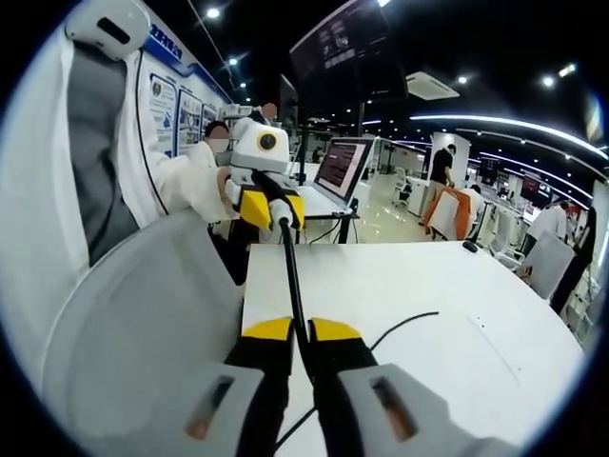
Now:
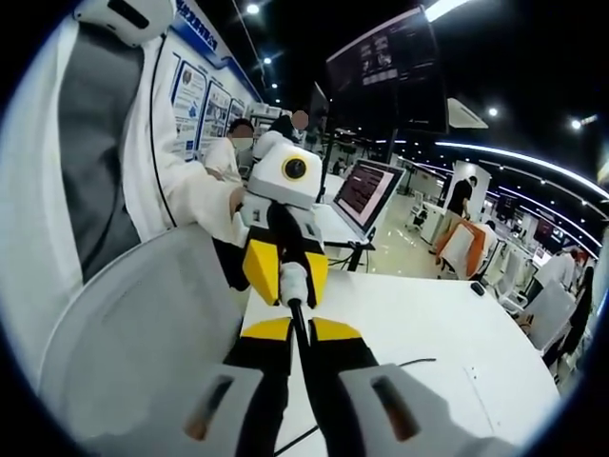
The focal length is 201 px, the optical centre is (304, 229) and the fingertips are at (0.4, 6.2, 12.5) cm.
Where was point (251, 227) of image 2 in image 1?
[242, 185]
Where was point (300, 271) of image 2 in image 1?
[284, 204]
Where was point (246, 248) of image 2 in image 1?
[241, 199]
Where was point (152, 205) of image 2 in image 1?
[147, 197]
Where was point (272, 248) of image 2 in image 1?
[261, 194]
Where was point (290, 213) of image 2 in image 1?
[269, 177]
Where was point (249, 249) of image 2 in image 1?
[244, 197]
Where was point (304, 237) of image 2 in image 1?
[283, 188]
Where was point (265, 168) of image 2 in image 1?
[244, 146]
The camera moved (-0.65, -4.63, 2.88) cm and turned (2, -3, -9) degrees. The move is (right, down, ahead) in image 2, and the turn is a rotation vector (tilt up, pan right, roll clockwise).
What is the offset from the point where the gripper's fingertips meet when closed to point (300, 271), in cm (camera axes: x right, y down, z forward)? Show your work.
Match in image 1: (284, 204)
Lens distortion: small
Corrected for the turn = (284, 204) rotated by (-2, 3, 9) degrees = (298, 209)
Shift in y = 209 - 271 = -62 px
Pixels from centre = 209 - 229 = -20 px
Depth = (focal length * move down - pixels from centre * move ahead) / shift = (201 * (-4.63) - (-20) * 2.88) / (-62) = (-930.63 - (-57.6)) / (-62) = -873.03 / (-62) = 14.1 cm
Right of the camera = (x - centre x) * depth / focal length = (300 - 304) * 14.1 / 201 = -0.3 cm
Down from the camera = (y - centre y) * depth / focal length = (271 - 229) * 14.1 / 201 = 2.9 cm
From the fingertips = (right, down, depth) - fingertips = (-0.3, 2.9, 14.1) - (0.4, 6.2, 12.5) = (-0.7, -3.3, 1.6) cm
Between the fingers? no
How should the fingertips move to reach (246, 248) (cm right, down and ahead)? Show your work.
Match in image 1: (241, 199)
Lens distortion: small
Corrected for the turn = (241, 199) rotated by (-2, 3, 9) degrees = (257, 198)
Shift in y = 198 - 248 = -50 px
Pixels from centre = 198 - 229 = -31 px
Depth = (focal length * move down - pixels from centre * move ahead) / shift = (201 * (-4.63) - (-31) * 2.88) / (-50) = (-930.63 - (-89.28)) / (-50) = -841.35 / (-50) = 16.8 cm
Right of the camera = (x - centre x) * depth / focal length = (246 - 304) * 16.8 / 201 = -4.8 cm
Down from the camera = (y - centre y) * depth / focal length = (248 - 229) * 16.8 / 201 = 1.6 cm
From the fingertips = (right, down, depth) - fingertips = (-4.8, 1.6, 16.8) - (0.4, 6.2, 12.5) = (-5.2, -4.6, 4.3) cm
Between the fingers? no
